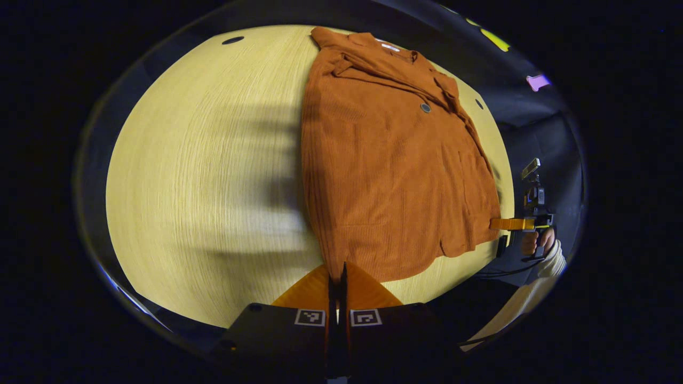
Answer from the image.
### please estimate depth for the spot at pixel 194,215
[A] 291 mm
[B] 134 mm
B

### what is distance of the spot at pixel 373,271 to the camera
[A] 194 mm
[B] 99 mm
A

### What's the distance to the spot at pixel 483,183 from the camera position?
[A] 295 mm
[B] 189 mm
A

